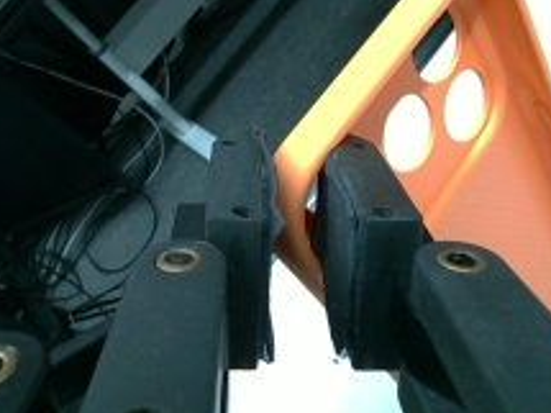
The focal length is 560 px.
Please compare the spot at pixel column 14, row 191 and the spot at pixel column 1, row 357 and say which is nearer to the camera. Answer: Between the spot at pixel column 14, row 191 and the spot at pixel column 1, row 357, the one closer to the camera is the spot at pixel column 1, row 357.
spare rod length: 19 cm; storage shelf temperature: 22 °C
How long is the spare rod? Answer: 19 cm
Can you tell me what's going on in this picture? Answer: A black two-fingered gripper is closed around the edge of an orange object with holes in it, with cables lying on a dark surface to the left.
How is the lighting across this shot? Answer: It is uneven, with very bright washed-out patches on the right and at the bottom and a dim area on the left.
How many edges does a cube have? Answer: 12 edges
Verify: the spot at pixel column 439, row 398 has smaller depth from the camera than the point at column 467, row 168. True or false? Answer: True
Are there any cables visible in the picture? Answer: Yes, on the left.
